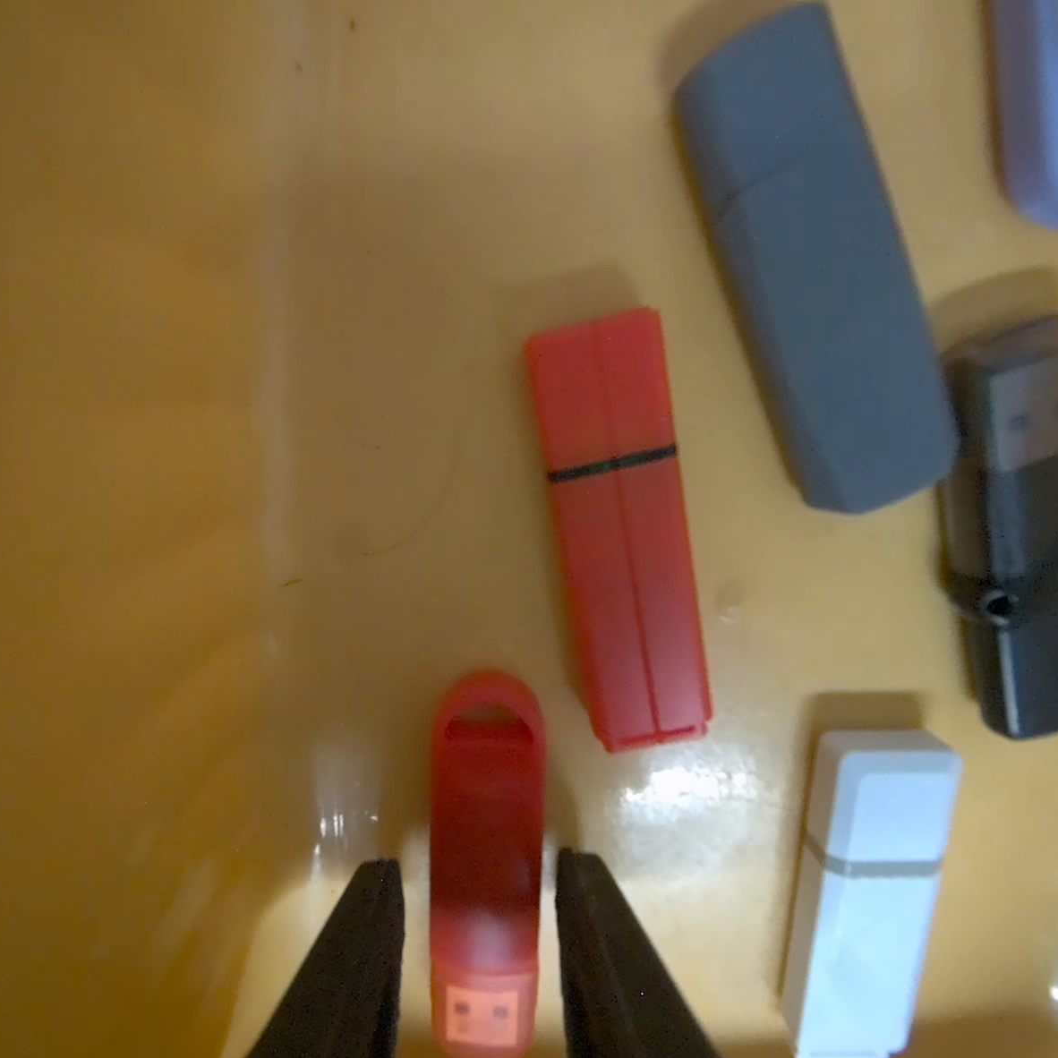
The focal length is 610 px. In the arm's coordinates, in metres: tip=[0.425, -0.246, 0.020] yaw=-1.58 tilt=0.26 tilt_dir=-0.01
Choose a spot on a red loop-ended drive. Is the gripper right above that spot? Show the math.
Red loop-ended drive: pixel (482, 836)
Where the gripper would land: (469, 881)
Gap right in the image ≈ 0.003 m
Gap up in the image ≈ 0.008 m
Image right, in the arm's axes = (cos(yaw), sin(yaw)) = (cos(-1.58), sin(-1.58)) = (-0.009, -1.000)
Image up, in the arm's axes = (-sin(yaw), cos(yaw)) = (1.000, -0.009)
Move = gap right * image right + gap up * image up = 0.003 * (-0.009, -1.000) + 0.008 * (1.000, -0.009) = (0.008, -0.003) m
Target = tip + move = (0.425, -0.246) + (0.008, -0.003) = (0.433, -0.249) m
Length of the move = sqrt(0.008^2 + (-0.003)^2) = 0.009 m
Lined up (within 0.02 m)? 0.009 < 0.02, so yes
